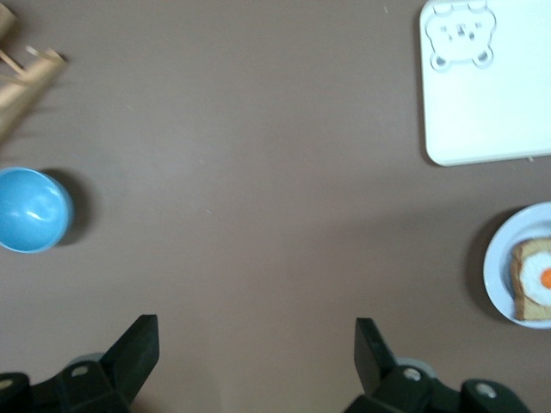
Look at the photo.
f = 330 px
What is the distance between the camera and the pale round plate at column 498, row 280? The camera is 56.9 centimetres from the pale round plate at column 498, row 280.
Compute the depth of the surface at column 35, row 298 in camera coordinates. Somewhere near 59.0 centimetres.
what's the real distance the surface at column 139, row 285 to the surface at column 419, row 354 Looks like 52.7 centimetres.
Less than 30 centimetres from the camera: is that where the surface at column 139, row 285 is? Nope.
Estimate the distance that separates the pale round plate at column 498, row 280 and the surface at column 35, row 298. Close to 81.2 centimetres.
